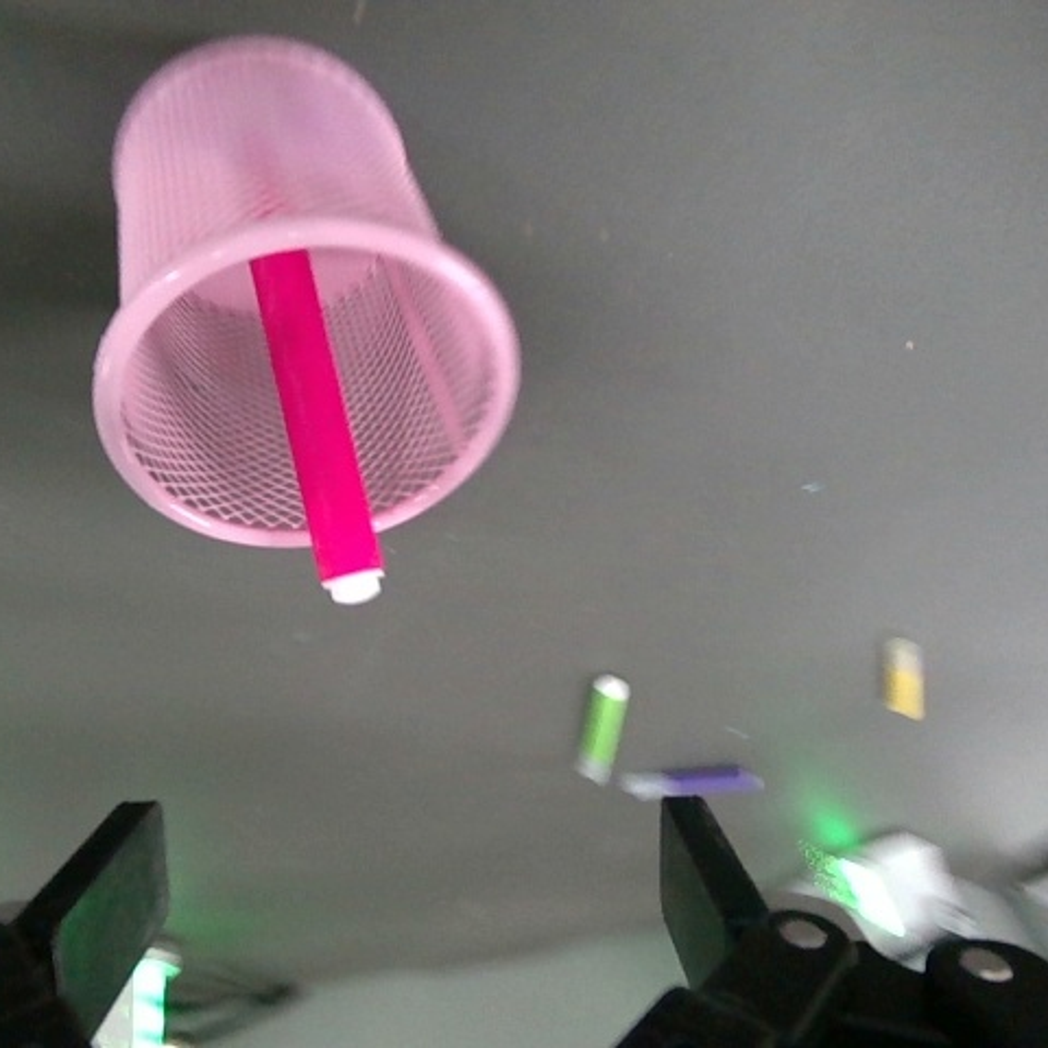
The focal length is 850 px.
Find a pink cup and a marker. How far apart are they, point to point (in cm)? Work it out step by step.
Pink cup: pixel (400, 304), depth ≈ 23.7 cm
Marker: pixel (311, 415), depth ≈ 19.2 cm
Difference in the image plane ≈ 4.1 cm
Depth difference = 23.7 − 19.2 = 4.5 cm
Distance = √(difference in the image plane² + depth difference²) = √(4.1² + 4.5²) = 6.1 cm
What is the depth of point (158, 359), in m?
0.207
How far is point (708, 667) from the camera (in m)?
0.559
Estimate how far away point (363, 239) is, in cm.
14.7
